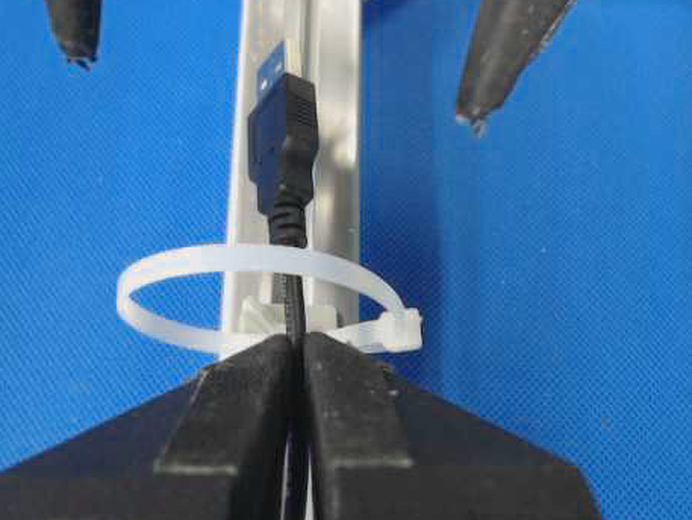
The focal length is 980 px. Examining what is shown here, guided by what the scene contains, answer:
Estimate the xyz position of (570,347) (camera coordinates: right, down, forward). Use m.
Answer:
(0.054, 0.021, 0.241)

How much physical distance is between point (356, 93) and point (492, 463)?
0.16 m

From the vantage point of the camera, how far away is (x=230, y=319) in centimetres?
20.1

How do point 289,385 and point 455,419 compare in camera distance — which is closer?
point 455,419

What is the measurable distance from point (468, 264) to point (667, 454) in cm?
6.5

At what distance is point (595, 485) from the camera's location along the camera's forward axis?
0.741ft

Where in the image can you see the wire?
[283,144]

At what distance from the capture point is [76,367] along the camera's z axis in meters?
0.23

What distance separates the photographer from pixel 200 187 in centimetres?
25.5

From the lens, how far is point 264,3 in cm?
25.0

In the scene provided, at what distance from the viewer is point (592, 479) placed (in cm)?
22.6

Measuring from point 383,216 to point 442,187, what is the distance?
1.8cm

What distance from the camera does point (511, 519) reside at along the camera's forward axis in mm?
82

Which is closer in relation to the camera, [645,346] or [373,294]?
[373,294]

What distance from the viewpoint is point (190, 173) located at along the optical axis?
0.26 meters

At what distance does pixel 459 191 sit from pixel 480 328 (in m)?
0.04

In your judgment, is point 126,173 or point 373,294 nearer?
point 373,294

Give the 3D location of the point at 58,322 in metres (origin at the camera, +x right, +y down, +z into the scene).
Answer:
(-0.069, 0.015, 0.234)
